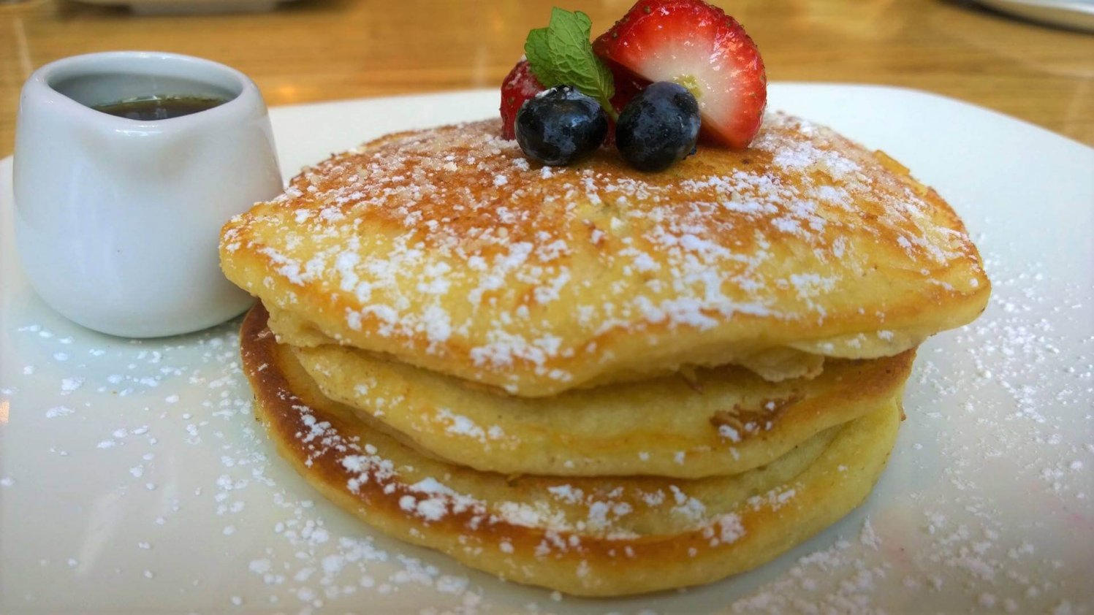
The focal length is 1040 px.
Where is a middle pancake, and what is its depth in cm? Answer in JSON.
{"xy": [609, 415], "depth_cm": 16.8}
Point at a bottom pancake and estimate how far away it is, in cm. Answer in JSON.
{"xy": [563, 509], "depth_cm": 17.1}
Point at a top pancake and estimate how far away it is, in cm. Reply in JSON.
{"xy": [609, 257], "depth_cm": 16.7}
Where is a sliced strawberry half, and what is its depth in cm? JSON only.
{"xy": [517, 96], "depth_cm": 20.8}
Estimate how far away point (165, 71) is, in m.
0.232
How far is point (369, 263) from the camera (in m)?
0.176
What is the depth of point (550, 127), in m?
0.184
